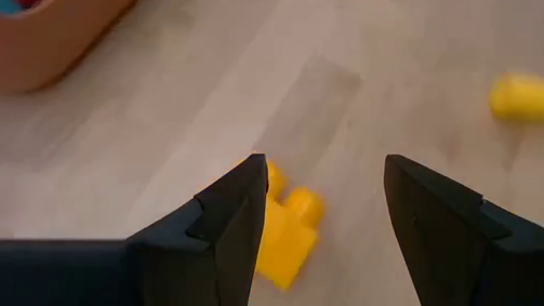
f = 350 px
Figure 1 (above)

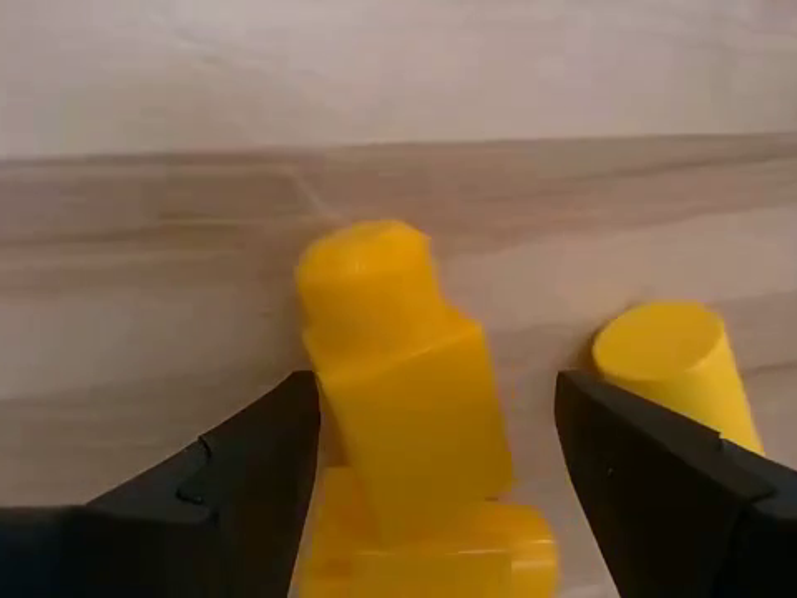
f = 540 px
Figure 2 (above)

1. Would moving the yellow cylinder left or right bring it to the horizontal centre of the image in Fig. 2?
left
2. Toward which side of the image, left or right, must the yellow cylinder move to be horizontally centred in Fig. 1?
left
